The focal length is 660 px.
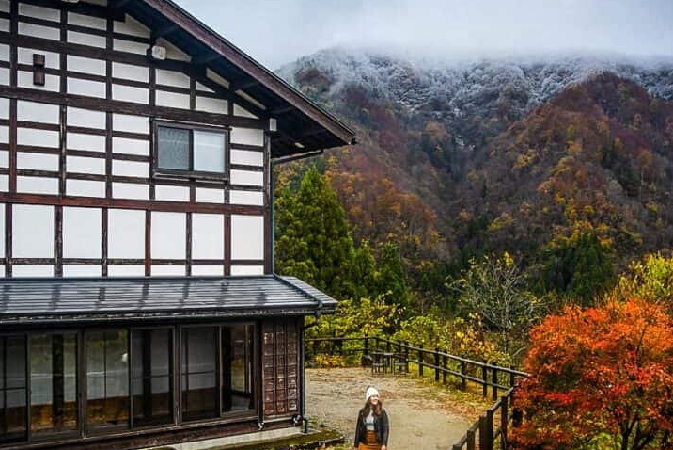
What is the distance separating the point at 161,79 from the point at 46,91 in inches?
81.4

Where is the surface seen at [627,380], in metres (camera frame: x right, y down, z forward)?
(3.97, 2.12, 8.79)

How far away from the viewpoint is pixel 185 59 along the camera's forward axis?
1315cm

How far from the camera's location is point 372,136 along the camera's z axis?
79.8 metres

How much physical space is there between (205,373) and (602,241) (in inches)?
1984

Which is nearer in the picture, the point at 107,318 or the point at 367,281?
the point at 107,318

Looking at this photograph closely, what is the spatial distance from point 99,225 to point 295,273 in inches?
688

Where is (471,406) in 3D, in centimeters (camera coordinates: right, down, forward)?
(329, 441, 1582)

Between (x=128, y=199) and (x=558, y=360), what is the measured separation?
26.3ft

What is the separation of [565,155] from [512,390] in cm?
6380

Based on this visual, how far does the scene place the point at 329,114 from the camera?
45.5 ft

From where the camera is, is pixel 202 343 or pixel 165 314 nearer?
pixel 165 314

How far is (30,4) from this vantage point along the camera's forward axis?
11834 millimetres

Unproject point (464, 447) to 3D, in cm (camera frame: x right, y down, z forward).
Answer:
(256, 443, 1292)

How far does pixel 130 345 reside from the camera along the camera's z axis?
11.3 meters

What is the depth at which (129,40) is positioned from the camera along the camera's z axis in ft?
41.5

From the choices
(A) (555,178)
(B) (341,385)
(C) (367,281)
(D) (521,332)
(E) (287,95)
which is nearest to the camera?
(E) (287,95)

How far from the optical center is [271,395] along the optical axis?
41.3 feet

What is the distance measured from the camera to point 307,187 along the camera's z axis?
102ft

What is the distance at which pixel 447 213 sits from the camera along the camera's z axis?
7033cm

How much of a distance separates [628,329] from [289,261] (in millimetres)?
21553

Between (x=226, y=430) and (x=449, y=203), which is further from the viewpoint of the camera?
(x=449, y=203)

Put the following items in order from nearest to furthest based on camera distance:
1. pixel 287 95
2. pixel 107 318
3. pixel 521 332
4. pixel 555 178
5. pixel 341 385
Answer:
pixel 107 318, pixel 287 95, pixel 341 385, pixel 521 332, pixel 555 178
